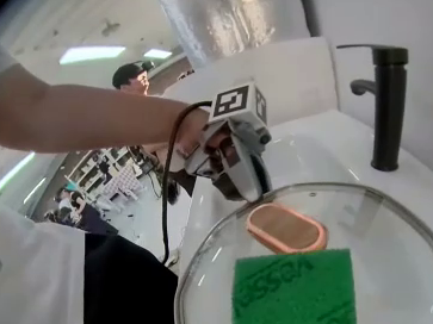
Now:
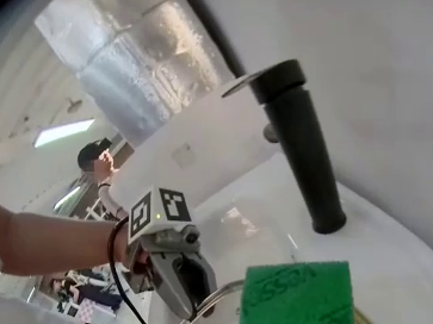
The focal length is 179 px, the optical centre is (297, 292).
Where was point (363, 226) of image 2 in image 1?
[411, 174]
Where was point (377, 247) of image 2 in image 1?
[421, 188]
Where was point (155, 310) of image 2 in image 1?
[197, 208]
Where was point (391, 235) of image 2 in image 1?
[431, 184]
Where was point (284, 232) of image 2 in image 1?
[343, 165]
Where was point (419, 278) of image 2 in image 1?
out of view
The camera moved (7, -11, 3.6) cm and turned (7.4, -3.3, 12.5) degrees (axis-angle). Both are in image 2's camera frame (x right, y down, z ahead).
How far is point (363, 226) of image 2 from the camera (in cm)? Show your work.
In image 1: (411, 174)
Lens distortion: too large to triangulate
Depth by eye ~ 20.1 cm
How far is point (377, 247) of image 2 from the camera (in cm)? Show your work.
In image 1: (421, 188)
Lens distortion: too large to triangulate
Depth by eye ~ 18.1 cm
